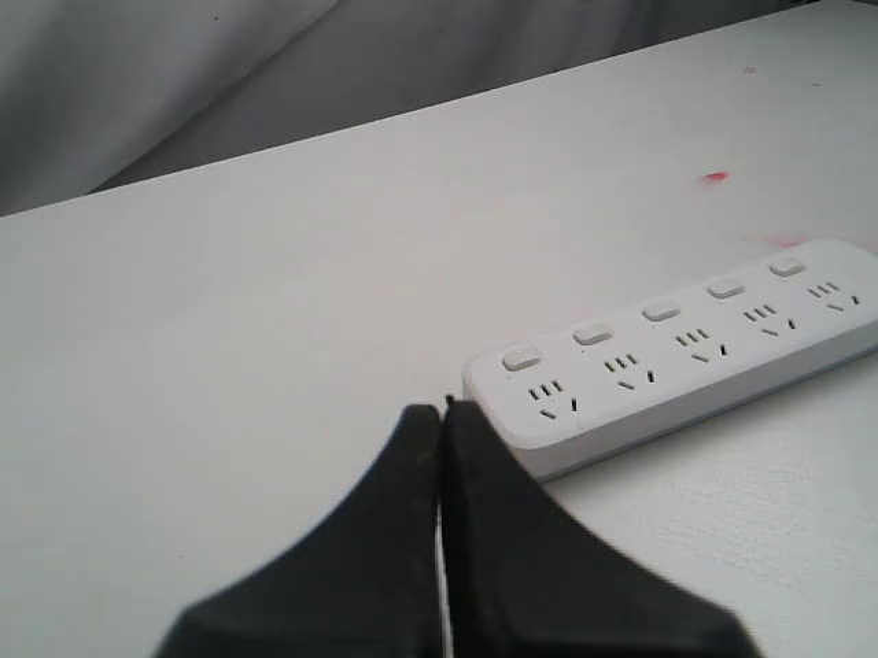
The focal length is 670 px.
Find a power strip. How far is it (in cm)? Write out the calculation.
Position in the image: (671, 348)
Opposite edges: (660, 296), (702, 417)
Apparent size = √((702 - 660)² + (417 - 296)²) = 128 px
True size ≈ 6.9 cm
Depth = focal length · true size / apparent size = 670 · 6.9 / 128 = 36.1 cm
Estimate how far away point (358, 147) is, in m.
0.64
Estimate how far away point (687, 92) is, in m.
0.67
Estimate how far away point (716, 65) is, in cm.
71.6
